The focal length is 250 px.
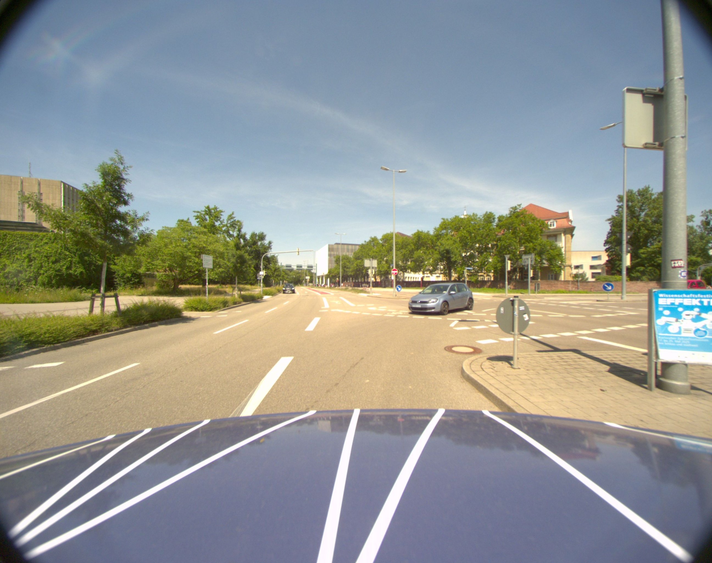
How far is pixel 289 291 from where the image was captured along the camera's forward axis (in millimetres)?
40097

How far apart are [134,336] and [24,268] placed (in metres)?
26.7

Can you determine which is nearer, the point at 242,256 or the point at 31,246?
the point at 242,256

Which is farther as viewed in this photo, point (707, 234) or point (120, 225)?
point (707, 234)

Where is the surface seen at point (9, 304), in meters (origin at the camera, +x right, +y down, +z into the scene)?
(-21.31, 1.25, 15.32)

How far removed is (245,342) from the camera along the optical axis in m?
7.37

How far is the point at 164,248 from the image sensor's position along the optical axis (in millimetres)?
24127

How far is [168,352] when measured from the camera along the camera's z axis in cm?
649

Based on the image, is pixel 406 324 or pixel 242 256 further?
pixel 242 256

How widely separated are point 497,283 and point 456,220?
17.9 meters

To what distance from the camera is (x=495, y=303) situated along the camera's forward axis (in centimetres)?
1727

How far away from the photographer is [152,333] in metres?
9.08

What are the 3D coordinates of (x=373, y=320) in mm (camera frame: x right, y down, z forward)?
(684, 1570, 10720)

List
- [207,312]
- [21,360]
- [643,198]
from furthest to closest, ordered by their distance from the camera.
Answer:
[643,198] → [207,312] → [21,360]

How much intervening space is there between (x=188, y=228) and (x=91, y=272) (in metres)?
10.0

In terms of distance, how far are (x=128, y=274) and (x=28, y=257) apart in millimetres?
7406

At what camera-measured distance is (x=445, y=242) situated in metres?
47.2

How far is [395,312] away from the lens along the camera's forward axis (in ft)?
44.8

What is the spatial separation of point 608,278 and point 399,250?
46.8 meters

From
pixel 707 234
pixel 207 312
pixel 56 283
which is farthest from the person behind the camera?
pixel 707 234

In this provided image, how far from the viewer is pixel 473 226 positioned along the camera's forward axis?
57686 mm

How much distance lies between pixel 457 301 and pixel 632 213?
2814 inches

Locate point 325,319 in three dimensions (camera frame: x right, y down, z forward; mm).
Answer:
(-1474, 1630, 11503)
